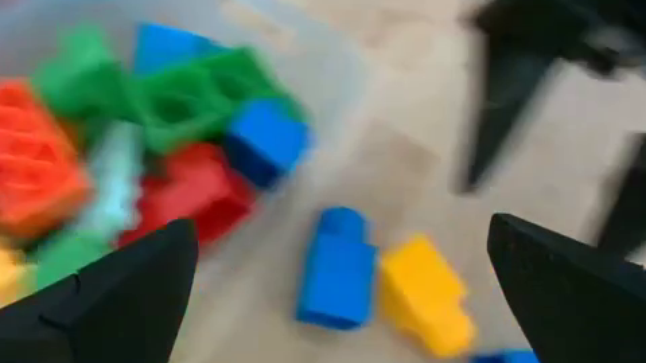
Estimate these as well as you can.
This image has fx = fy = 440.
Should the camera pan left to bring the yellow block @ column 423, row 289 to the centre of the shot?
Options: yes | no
no
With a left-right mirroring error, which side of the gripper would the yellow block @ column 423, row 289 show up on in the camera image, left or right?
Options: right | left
left
